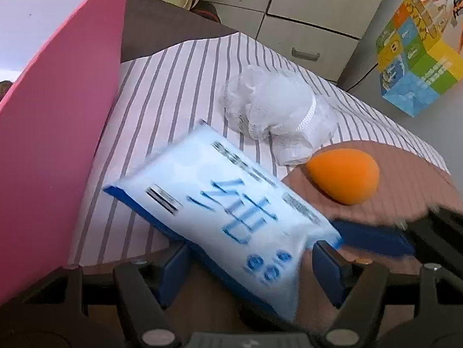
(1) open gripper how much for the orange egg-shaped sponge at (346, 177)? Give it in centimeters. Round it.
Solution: around 5 cm
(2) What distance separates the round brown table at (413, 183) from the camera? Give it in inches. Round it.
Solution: around 11 in
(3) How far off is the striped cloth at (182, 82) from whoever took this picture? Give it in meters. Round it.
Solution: around 0.25 m
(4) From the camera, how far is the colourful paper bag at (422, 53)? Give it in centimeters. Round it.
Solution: around 52 cm
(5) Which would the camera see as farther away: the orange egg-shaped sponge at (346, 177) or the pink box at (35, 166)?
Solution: the orange egg-shaped sponge
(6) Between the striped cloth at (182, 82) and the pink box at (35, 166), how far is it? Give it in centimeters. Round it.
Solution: around 18 cm
